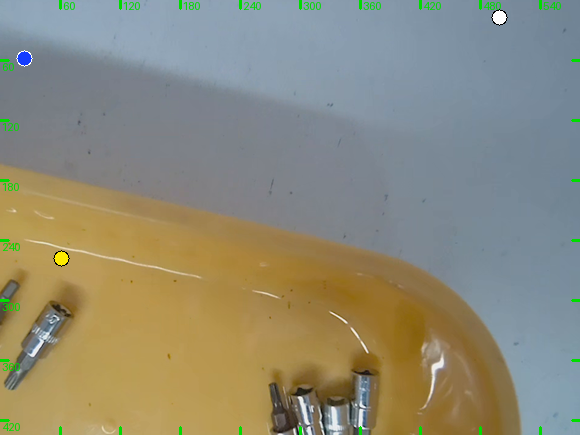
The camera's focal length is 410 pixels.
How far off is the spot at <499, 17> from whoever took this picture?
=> 0.212 meters
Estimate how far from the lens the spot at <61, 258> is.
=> 0.153 meters
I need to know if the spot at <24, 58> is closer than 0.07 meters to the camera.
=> nope
